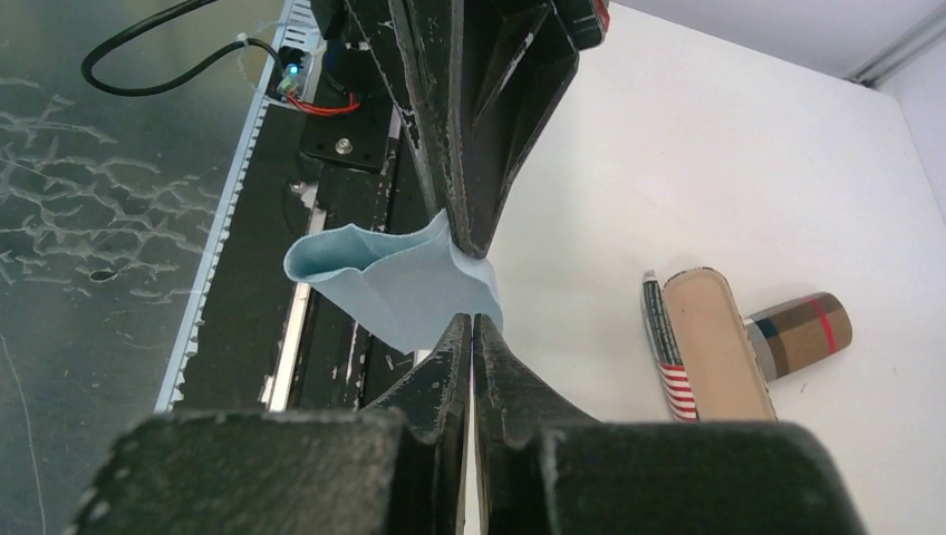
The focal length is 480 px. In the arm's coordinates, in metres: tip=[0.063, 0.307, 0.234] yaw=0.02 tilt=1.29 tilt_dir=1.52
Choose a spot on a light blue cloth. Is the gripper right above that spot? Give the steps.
Light blue cloth: pixel (402, 281)
Spot straight below the gripper: (393, 405)
Error right in the picture ≈ -0.022 m
Error up in the picture ≈ 0.009 m
Picture right, in the arm's axes = (cos(yaw), sin(yaw)) = (cos(0.02), sin(0.02)) = (1.000, 0.020)
Picture up, in the arm's axes = (-sin(yaw), cos(yaw)) = (-0.020, 1.000)
Move = error right × picture right + error up × picture up = -0.022 × (1.000, 0.020) + 0.009 × (-0.020, 1.000) = (-0.022, 0.009) m
New position = tip + move = (0.063, 0.307) + (-0.022, 0.009) = (0.041, 0.316) m
Distance to move = √((-0.022)² + 0.009²) = 0.024 m
Lined up (within 0.02 m)? 0.024 ≥ 0.02, so no
